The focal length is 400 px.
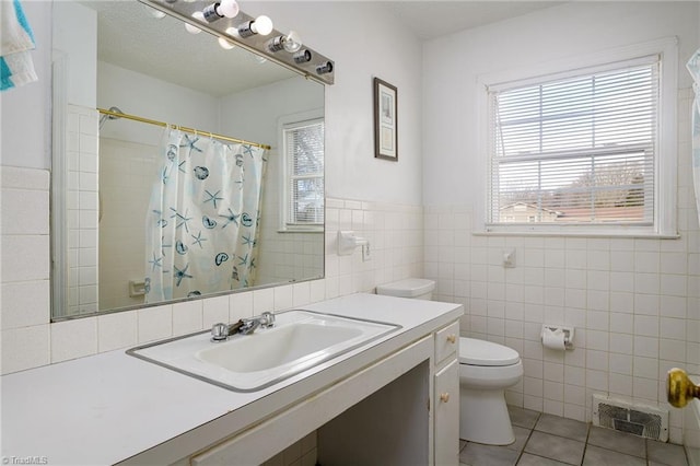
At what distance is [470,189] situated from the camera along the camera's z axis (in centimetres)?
276

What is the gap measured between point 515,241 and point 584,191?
496 mm

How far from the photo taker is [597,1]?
2.33 meters

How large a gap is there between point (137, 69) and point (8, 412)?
1.00 meters

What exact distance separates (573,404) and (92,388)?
8.44 feet

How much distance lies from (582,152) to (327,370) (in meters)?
2.21

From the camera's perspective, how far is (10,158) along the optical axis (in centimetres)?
98

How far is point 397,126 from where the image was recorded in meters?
2.63

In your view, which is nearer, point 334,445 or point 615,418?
point 334,445

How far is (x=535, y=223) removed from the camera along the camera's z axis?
2576 mm

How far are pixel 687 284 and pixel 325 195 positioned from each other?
1980 millimetres

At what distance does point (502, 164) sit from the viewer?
107 inches

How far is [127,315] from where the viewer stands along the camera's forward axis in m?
1.19

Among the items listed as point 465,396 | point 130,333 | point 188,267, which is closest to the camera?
point 130,333

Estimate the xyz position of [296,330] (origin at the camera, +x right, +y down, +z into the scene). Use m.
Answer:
(-0.20, 0.37, 1.50)

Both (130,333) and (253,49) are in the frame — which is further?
(253,49)

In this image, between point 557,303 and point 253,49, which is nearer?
point 253,49

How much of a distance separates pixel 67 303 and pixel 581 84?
2803 millimetres

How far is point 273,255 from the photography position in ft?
5.69

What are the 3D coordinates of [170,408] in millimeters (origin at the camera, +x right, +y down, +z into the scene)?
(-358, 349, 788)

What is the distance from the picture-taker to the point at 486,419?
7.16 feet

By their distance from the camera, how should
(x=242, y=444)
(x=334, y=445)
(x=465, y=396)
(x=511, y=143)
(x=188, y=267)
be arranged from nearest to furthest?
(x=242, y=444)
(x=188, y=267)
(x=334, y=445)
(x=465, y=396)
(x=511, y=143)

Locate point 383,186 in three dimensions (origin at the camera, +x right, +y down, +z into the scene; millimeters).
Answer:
(208, -290, 2477)
